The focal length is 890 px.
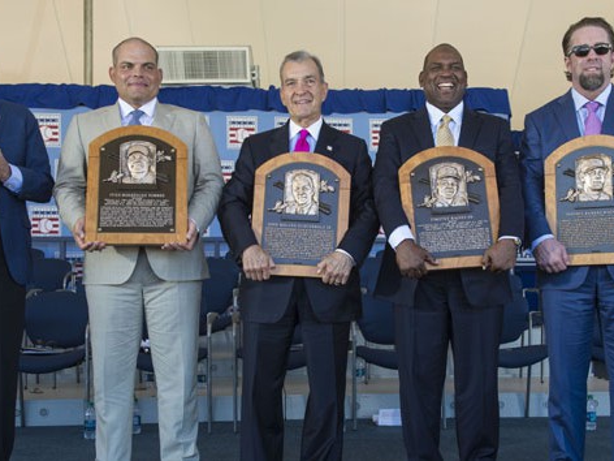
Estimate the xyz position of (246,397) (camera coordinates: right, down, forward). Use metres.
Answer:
(-0.28, 0.76, 4.05)

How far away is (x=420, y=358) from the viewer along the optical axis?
160 inches

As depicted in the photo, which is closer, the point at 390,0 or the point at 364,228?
the point at 364,228

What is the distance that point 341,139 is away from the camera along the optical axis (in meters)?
4.27

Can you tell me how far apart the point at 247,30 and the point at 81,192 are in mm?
9970

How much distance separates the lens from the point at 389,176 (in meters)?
4.13

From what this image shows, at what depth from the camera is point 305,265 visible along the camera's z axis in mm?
4000

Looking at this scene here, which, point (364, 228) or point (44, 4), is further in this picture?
point (44, 4)

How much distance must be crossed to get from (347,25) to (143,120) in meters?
9.98

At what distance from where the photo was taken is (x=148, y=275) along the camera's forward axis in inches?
161

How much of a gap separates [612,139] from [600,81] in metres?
0.29

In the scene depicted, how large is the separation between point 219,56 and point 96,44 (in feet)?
7.80

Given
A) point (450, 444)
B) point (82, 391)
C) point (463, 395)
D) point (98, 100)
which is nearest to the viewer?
point (463, 395)

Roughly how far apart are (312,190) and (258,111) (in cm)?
812

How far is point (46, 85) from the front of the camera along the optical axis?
11.8m

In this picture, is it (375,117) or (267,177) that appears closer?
(267,177)

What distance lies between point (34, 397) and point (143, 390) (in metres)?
0.86

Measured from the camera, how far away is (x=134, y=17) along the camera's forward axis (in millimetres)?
13828

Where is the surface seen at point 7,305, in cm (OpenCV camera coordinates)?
(-135, 34, 395)

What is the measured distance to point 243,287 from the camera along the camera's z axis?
4.14 metres

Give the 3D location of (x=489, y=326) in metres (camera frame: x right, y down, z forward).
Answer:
(0.82, 0.43, 4.02)

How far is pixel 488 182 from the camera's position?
4039mm

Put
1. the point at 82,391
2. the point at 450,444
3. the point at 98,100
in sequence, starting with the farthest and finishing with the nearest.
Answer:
the point at 98,100 > the point at 82,391 > the point at 450,444
